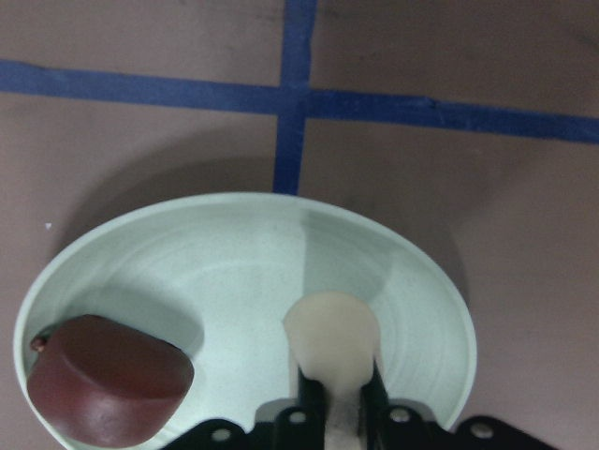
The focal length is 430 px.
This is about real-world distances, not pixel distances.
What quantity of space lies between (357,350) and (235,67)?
105 mm

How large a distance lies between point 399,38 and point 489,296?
0.126m

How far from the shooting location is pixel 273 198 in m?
0.143

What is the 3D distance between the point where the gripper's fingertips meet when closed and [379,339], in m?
0.023

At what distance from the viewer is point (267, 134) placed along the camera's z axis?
0.159 metres

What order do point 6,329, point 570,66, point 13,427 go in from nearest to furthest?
point 570,66 < point 6,329 < point 13,427

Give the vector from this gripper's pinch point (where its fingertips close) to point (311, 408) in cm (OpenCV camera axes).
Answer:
(-1.0, -0.8, -4.1)

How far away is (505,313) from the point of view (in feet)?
0.688

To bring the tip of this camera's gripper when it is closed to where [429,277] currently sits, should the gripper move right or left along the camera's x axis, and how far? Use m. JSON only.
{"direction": "right", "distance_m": 0.037}

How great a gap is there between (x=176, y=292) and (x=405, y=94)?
4.95 inches

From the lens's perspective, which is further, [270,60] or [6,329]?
[6,329]

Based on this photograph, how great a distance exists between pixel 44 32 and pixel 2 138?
44 mm

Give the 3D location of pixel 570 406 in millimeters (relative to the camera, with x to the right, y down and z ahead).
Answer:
(154, 105, 249)

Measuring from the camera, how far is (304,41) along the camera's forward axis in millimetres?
143

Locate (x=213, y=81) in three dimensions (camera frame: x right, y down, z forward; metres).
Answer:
(-0.031, -0.049, 0.148)

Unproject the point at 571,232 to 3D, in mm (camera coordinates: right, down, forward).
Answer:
(116, 4, 186)

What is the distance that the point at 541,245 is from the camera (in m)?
0.189

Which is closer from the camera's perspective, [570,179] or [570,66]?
[570,66]

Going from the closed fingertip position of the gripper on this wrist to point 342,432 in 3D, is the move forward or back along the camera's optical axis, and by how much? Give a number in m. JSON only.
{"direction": "back", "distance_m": 0.028}

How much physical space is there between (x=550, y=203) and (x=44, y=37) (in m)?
0.197

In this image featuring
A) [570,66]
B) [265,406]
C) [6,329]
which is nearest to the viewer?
[265,406]

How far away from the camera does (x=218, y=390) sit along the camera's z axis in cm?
22.5

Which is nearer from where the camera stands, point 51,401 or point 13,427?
point 51,401

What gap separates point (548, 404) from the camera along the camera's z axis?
0.812 feet

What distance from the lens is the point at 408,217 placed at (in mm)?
180

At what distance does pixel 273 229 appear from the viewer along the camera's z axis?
0.571 feet

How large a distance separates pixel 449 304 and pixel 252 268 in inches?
3.26
